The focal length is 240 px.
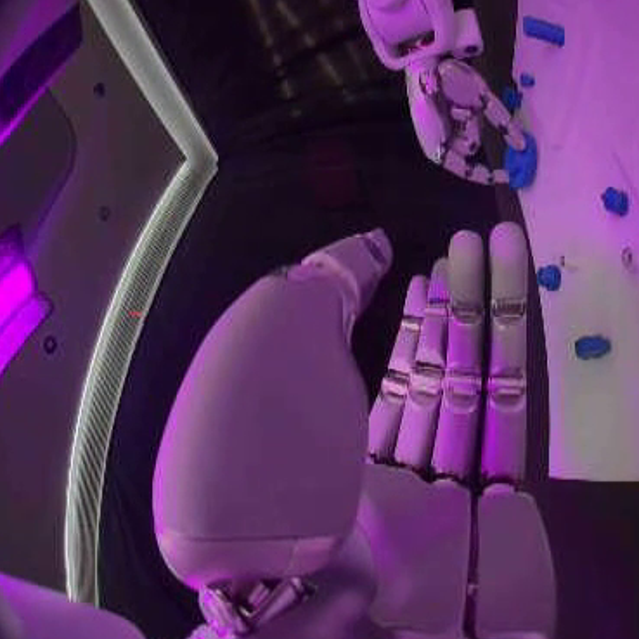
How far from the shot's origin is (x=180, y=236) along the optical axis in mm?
1445

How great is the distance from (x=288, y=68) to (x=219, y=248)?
3.101 feet

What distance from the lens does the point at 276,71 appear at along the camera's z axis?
44.31 inches

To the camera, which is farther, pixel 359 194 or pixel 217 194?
pixel 217 194

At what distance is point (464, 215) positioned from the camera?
660 mm

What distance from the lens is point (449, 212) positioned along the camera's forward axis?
0.694 m

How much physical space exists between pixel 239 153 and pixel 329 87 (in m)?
0.838

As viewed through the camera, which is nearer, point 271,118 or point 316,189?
point 316,189

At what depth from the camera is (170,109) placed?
1.332 m

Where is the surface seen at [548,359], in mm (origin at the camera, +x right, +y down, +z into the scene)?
(238, 33, 168)

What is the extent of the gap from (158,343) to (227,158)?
4.106 ft

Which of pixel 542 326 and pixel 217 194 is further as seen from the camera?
pixel 217 194

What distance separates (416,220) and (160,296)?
1.472 metres

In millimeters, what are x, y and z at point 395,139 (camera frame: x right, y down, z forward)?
(338, -679, 931)

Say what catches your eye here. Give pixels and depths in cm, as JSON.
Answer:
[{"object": "gear", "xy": [522, 165], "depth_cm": 20.0}]

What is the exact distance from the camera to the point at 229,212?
4.240ft

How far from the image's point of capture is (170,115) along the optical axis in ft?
4.401

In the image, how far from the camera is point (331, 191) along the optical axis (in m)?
0.971
